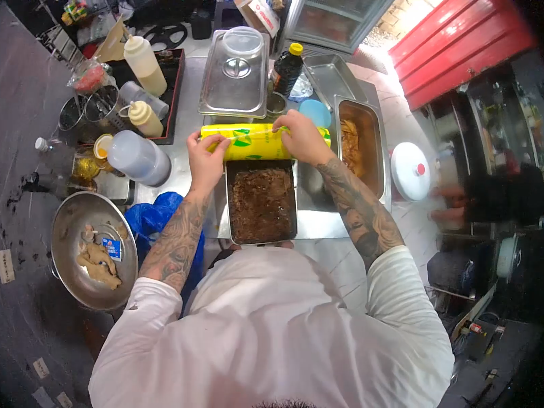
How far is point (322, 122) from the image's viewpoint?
1.866 ft

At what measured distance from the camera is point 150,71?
0.43 meters

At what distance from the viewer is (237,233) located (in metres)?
0.58

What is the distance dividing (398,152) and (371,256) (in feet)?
2.18

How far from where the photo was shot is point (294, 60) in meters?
0.43

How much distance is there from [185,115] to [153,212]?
0.35m

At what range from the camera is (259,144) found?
468 millimetres

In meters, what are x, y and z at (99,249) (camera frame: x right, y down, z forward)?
(-0.506, 0.144, 0.450)

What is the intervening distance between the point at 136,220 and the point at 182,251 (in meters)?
0.16

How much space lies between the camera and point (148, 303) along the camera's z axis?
0.26 m

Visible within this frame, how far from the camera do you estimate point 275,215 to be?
60.8 centimetres

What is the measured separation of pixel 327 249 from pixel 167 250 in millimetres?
1310

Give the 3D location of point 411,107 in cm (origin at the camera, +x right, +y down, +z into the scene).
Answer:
(156.2, -102.8, 172.4)

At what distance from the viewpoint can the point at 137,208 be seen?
412 mm

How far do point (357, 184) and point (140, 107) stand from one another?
1.716ft

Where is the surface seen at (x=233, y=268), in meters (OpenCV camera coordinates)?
(-0.075, 0.127, 0.391)

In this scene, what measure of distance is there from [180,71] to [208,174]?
0.44 metres

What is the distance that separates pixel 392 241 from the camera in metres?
0.33
